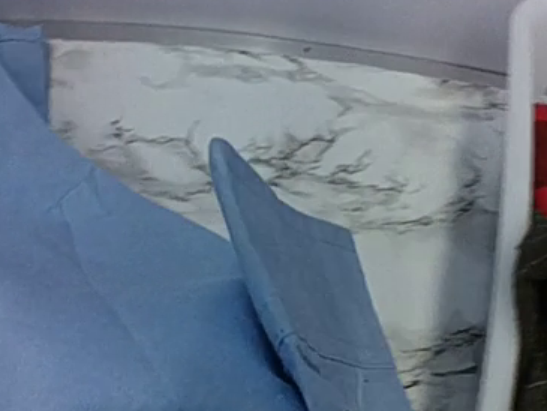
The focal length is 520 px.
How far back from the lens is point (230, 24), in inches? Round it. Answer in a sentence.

Point (230, 24) sits 15 in from the camera.

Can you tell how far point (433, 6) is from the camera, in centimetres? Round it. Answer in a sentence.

The z-distance from the camera to point (433, 6) is 34 cm.

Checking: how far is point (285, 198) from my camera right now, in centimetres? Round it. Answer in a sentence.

Along the camera's viewing axis, point (285, 198) is 32 cm out.

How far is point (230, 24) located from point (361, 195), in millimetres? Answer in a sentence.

Measured point to point, point (230, 24) and point (361, 195) are 171 mm apart.

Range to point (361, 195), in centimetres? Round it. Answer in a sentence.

The estimated depth of point (361, 195) from the camera is 32 cm.

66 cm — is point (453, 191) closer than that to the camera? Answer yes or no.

yes

